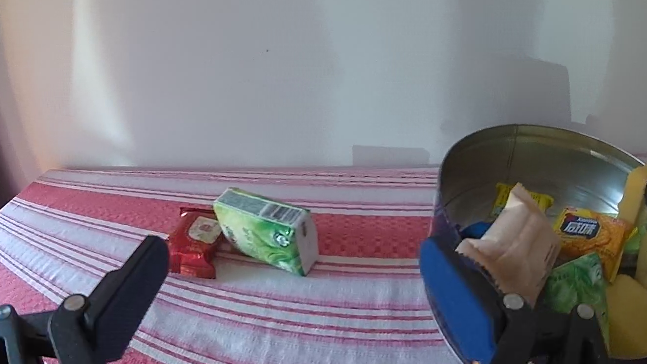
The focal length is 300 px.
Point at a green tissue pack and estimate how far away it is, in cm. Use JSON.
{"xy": [268, 237], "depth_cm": 19.7}
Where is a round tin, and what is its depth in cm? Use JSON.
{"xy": [464, 161], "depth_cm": 23.2}
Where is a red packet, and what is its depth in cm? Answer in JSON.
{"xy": [195, 249], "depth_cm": 21.1}
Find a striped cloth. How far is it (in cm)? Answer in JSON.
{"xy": [253, 318], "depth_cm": 17.9}
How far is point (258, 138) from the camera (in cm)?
35.7
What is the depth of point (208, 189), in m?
0.337
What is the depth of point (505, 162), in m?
0.243
